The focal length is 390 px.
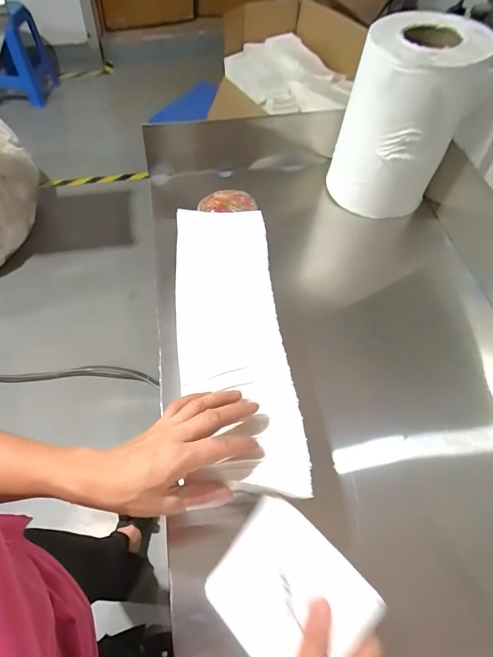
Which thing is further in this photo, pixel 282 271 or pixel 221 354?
pixel 282 271

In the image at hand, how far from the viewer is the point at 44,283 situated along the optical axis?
1.786m

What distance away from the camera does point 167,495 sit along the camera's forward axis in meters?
0.297

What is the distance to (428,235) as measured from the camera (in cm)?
79.8

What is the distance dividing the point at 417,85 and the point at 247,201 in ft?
0.856

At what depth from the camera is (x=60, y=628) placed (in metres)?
0.295

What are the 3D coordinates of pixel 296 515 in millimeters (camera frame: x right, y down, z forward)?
(43, 168, 341)

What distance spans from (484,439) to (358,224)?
0.552 metres

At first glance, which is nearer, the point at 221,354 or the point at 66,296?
the point at 221,354

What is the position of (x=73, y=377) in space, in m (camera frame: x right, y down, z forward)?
(-0.703, 0.202, 1.490)

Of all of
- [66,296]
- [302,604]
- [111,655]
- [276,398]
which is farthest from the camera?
[66,296]

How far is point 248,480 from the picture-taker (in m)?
0.339

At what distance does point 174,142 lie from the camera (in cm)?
79.5

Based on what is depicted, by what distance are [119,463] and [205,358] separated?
0.149 m

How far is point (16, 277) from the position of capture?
1758 millimetres

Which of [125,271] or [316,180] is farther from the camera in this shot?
[125,271]

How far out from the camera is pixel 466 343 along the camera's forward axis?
0.898 metres

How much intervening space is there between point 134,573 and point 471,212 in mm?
1212

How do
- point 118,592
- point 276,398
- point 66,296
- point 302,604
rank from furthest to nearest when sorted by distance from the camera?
point 66,296, point 118,592, point 276,398, point 302,604

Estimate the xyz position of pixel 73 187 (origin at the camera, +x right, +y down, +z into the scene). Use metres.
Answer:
(-1.063, -0.847, 2.364)

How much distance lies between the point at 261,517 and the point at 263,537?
1.9 cm

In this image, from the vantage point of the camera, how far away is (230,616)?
0.336m

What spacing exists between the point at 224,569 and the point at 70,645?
0.152 metres
